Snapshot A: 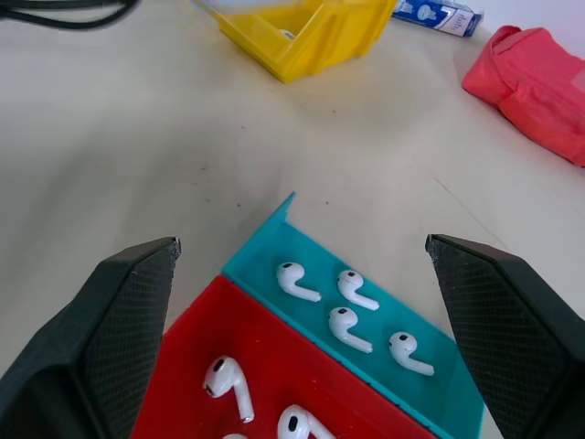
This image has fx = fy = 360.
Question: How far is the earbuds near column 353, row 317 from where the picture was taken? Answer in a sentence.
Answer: I'd estimate 21.0 cm.

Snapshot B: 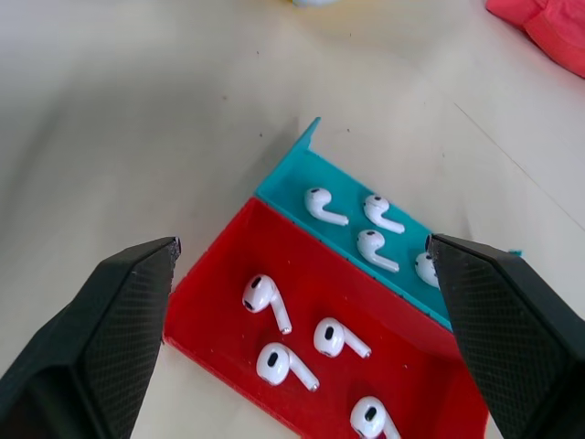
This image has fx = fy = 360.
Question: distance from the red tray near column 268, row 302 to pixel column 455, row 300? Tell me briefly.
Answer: roughly 11.9 cm

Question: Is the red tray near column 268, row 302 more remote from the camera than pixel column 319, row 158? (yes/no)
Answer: No.

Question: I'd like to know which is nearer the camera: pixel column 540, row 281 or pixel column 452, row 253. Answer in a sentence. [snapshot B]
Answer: Pixel column 540, row 281 is the nearer one.

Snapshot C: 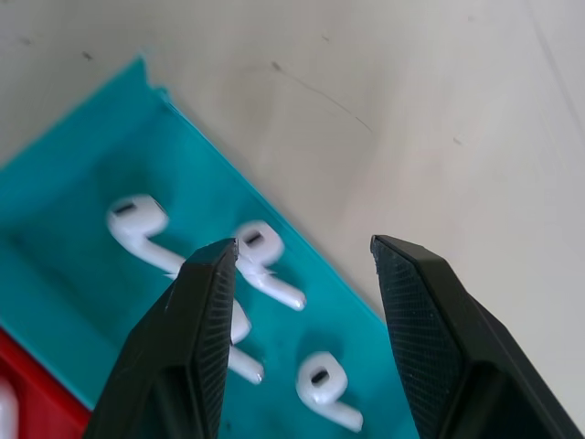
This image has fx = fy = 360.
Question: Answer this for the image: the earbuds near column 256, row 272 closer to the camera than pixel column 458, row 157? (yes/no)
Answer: Yes.

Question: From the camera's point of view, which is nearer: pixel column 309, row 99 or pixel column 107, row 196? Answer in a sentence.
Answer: The nearer one is pixel column 107, row 196.

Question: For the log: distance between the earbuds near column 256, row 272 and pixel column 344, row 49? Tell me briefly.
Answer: approx 10.5 cm

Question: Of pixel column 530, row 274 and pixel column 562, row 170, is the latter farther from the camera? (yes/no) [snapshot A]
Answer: Yes.

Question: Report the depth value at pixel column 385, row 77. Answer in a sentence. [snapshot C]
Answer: Pixel column 385, row 77 sits about 16.3 cm away.

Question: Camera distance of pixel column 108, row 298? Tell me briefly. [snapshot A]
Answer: 6.4 cm from the camera.

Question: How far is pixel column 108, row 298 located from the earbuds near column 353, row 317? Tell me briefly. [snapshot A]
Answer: 16.7 cm or so.

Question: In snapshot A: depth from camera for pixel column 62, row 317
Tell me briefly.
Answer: About 6.1 cm.

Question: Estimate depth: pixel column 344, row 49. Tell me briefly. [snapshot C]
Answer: Around 16.0 cm.

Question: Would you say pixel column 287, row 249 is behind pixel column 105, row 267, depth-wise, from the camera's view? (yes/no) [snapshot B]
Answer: Yes.

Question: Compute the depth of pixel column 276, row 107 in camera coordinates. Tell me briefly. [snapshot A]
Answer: Estimated at 33.2 cm.

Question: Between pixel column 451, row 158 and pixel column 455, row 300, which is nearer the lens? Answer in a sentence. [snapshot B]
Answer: Pixel column 455, row 300 is closer to the camera.

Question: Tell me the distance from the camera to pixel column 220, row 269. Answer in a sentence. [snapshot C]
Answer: I'd estimate 8.0 cm.

